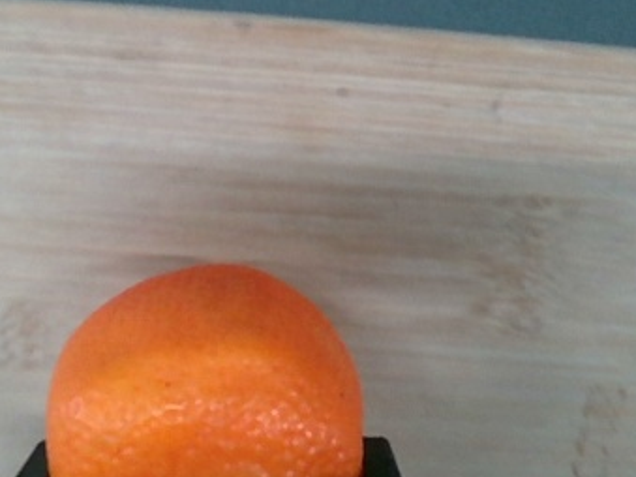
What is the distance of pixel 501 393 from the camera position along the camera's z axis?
196 mm

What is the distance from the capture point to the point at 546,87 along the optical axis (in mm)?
170

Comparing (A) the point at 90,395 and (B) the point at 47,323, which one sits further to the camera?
(B) the point at 47,323

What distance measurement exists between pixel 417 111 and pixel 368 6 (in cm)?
2.8

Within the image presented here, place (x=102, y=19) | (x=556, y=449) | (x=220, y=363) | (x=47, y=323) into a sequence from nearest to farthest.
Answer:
1. (x=220, y=363)
2. (x=102, y=19)
3. (x=47, y=323)
4. (x=556, y=449)

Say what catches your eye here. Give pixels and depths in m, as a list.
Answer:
- board (218,128): 0.168 m

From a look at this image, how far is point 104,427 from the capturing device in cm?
12.4

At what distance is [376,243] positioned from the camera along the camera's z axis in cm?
18.0

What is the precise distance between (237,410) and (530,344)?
96mm

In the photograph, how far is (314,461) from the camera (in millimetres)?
128

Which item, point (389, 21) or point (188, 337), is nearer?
point (188, 337)

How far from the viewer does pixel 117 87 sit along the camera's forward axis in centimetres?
16.3

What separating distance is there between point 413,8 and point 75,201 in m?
0.093

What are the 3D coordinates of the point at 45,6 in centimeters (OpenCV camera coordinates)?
(-6.1, -5.2, 15.8)

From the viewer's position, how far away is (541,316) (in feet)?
0.621

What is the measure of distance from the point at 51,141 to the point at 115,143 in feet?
0.049

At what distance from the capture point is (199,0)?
0.558 ft

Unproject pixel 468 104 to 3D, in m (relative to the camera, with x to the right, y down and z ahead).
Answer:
(0.034, -0.031, 0.170)
